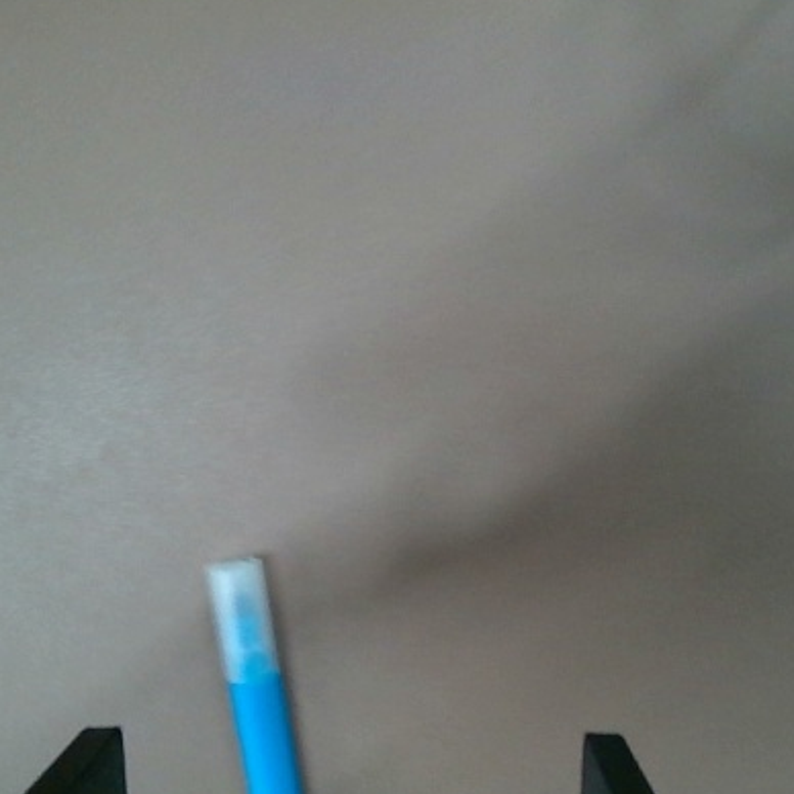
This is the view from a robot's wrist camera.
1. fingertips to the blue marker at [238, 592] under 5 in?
Yes.
